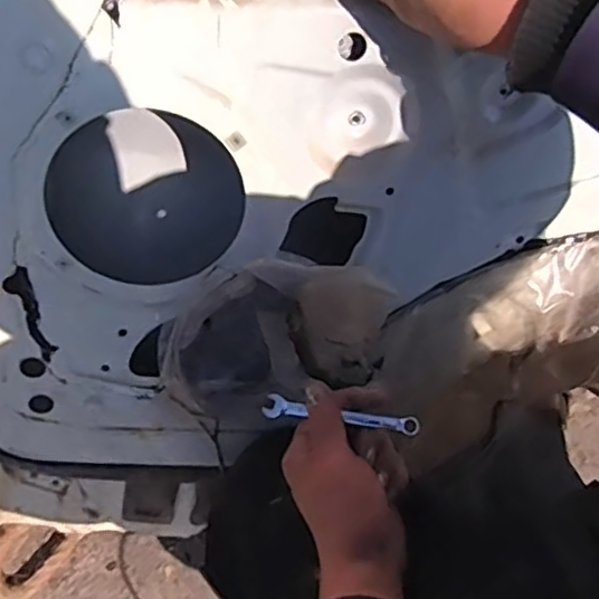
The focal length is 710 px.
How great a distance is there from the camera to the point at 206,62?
0.48 metres

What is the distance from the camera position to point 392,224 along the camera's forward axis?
57.1 centimetres

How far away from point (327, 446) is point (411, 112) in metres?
0.26

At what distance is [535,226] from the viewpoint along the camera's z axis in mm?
607

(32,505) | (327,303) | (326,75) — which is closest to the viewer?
(326,75)

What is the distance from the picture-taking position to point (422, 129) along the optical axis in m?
0.54

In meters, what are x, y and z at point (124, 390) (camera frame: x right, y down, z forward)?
(-0.152, 0.079, 0.627)

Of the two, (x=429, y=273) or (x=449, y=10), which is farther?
(x=429, y=273)

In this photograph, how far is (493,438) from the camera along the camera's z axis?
868 millimetres

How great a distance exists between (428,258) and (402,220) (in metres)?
0.04

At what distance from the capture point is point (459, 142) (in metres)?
0.55

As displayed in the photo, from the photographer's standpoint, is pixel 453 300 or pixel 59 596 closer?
pixel 453 300

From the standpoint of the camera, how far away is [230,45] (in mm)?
477

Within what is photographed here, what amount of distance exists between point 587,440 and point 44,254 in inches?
26.62

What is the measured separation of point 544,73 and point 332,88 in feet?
0.54

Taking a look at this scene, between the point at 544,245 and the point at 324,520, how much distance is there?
30.2 cm

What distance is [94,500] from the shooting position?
0.78 metres

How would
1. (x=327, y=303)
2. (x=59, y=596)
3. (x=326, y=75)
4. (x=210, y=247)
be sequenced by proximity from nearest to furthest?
1. (x=326, y=75)
2. (x=327, y=303)
3. (x=210, y=247)
4. (x=59, y=596)

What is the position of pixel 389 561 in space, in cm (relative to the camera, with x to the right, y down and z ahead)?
(6.2, 18.1, 49.2)

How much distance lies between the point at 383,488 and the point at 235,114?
0.29 m

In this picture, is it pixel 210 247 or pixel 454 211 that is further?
pixel 210 247

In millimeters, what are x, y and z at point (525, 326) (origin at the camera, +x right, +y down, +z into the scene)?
(207, 25, 646)

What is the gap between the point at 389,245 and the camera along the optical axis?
22.60 inches
